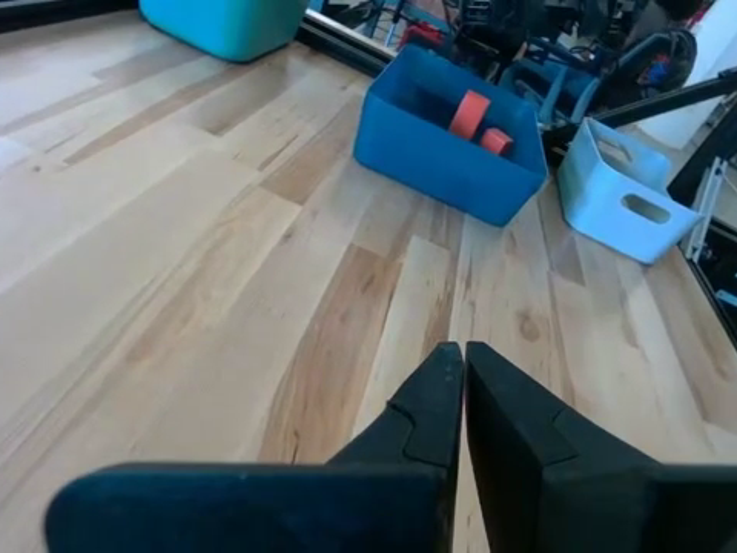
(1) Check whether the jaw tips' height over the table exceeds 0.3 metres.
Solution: no
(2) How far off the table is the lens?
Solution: about 0.211 metres
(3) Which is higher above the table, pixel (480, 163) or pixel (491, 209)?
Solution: pixel (480, 163)
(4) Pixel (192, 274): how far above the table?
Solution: about 0.000 metres
